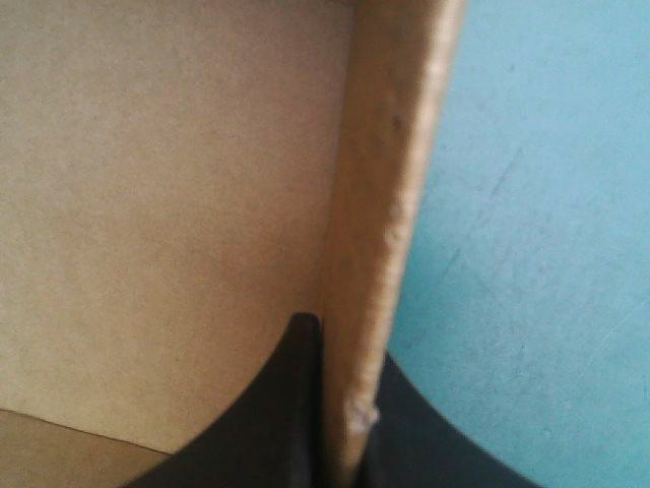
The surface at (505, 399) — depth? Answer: 9.2 in
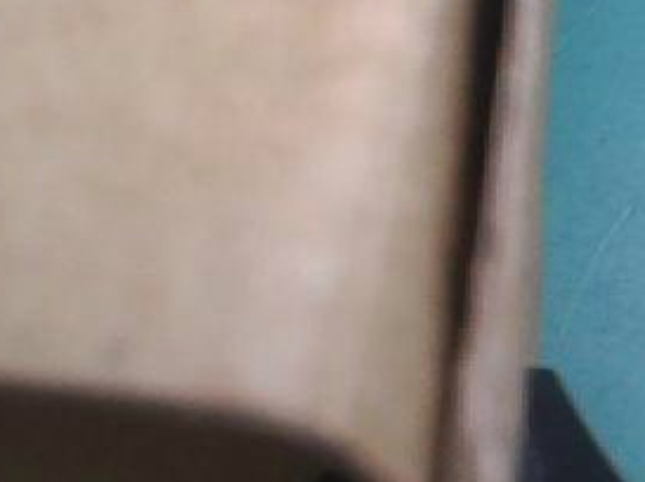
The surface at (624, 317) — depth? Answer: 9.4 in
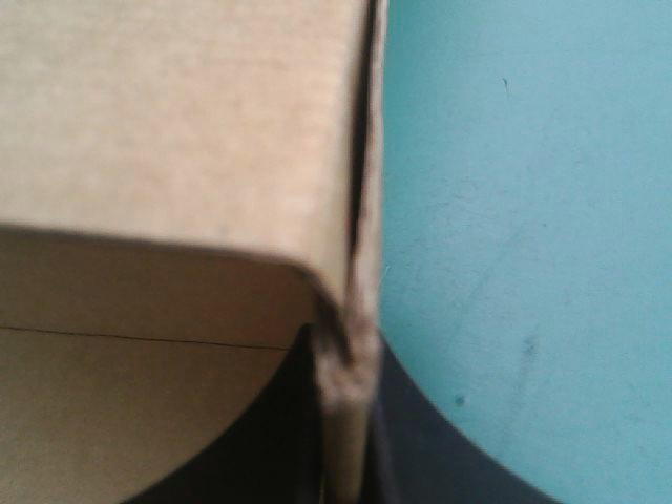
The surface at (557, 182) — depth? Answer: 9.8 in
